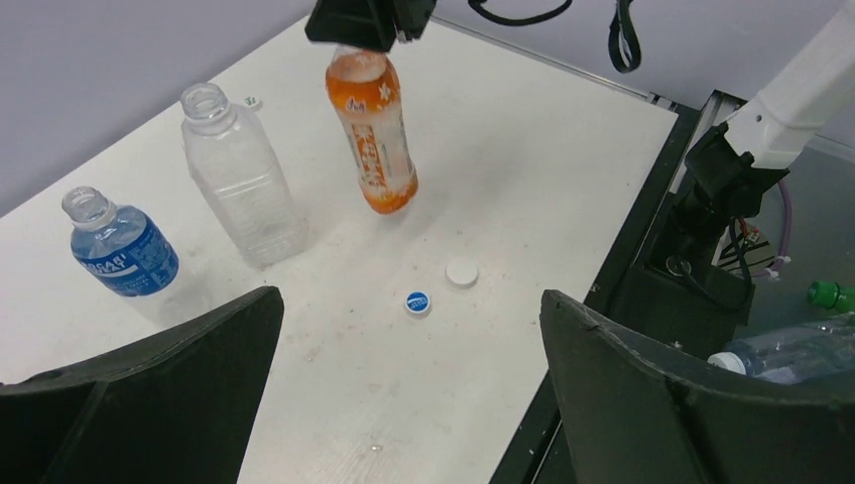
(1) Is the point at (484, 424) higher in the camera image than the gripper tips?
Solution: no
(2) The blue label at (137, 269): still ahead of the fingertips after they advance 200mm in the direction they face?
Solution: no
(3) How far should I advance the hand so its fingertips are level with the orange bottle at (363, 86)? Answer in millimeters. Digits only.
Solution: 248
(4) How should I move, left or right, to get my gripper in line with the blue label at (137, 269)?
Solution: left
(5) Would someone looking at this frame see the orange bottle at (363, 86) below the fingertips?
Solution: no
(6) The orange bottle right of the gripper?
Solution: no
